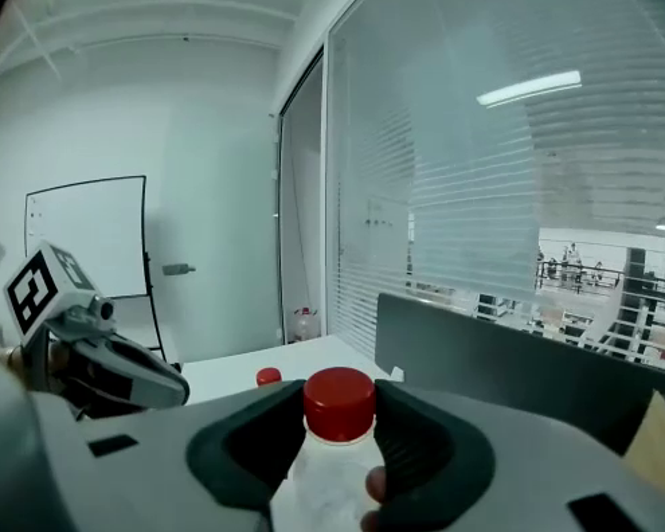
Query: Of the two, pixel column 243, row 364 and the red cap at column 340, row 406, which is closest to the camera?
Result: The red cap at column 340, row 406
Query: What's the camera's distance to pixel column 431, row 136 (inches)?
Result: 17.9in
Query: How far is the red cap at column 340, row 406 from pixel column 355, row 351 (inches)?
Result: 26.8in
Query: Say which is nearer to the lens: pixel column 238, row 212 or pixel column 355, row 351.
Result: Pixel column 355, row 351
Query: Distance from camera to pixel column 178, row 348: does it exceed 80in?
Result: No
